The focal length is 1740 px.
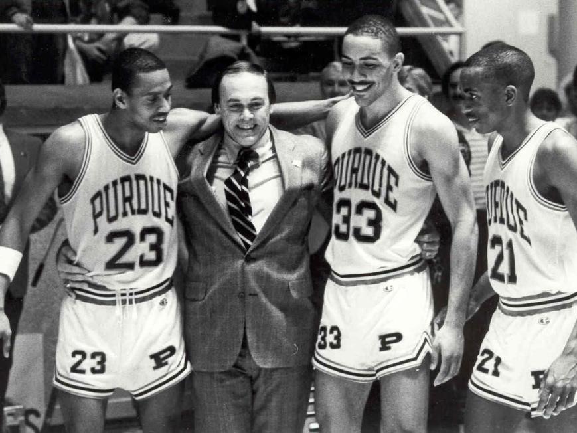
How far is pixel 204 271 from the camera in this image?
723 centimetres

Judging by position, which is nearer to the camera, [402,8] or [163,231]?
[163,231]

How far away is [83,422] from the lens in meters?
7.04

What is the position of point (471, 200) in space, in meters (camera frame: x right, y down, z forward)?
(0.73, -0.06, 6.95)

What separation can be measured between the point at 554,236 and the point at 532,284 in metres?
0.24

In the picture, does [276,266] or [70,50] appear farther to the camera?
[70,50]

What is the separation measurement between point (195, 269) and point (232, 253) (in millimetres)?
220

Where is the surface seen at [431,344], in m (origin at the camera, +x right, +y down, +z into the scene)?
(0.58, 0.52, 7.10)

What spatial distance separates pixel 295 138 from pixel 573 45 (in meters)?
2.66

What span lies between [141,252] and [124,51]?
853 millimetres

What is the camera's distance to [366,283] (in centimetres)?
712

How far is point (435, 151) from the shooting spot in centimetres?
684

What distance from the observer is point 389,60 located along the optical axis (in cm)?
704

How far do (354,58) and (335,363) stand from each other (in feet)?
4.11

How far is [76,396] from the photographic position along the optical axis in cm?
704

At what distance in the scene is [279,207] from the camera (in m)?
7.09

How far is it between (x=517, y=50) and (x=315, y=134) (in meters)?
1.65

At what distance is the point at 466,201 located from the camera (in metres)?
6.91

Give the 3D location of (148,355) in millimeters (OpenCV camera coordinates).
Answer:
(-572, 568, 7097)

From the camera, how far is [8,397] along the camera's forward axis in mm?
9086

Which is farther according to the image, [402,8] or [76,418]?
[402,8]
